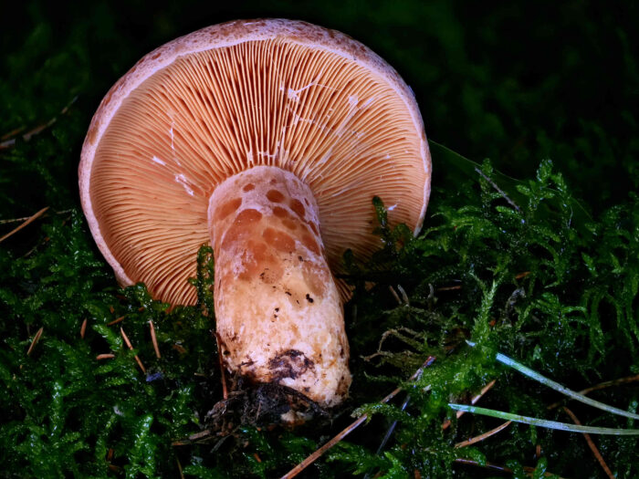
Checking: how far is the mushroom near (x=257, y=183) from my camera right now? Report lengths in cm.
I'd say 18.7 centimeters.
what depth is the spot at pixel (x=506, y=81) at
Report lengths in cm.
Somewhere near 23.7 centimeters.
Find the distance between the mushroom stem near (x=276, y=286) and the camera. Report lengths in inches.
Maybe 6.7 inches.
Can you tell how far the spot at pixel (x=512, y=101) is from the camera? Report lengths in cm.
Around 23.8 centimeters.
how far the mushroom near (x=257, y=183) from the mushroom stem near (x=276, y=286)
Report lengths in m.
Approximately 0.031 meters.
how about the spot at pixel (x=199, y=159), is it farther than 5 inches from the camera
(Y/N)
Y
